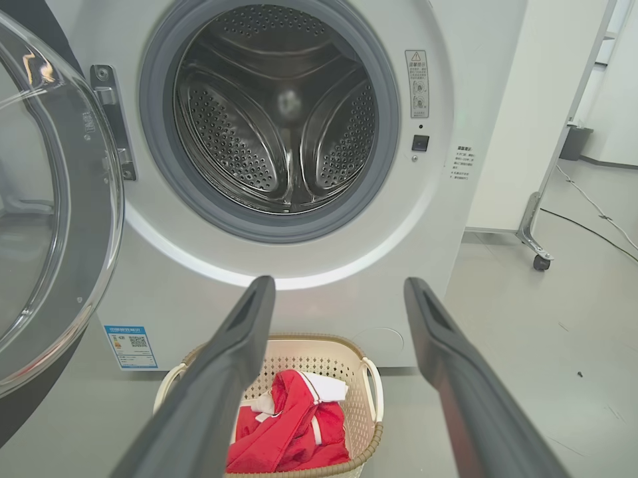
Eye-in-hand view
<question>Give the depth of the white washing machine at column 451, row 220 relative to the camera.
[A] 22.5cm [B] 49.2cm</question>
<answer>B</answer>
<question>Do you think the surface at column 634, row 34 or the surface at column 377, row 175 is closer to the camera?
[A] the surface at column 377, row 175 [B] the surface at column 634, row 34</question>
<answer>A</answer>
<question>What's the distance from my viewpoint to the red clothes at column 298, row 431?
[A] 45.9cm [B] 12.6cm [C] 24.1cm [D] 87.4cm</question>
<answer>A</answer>
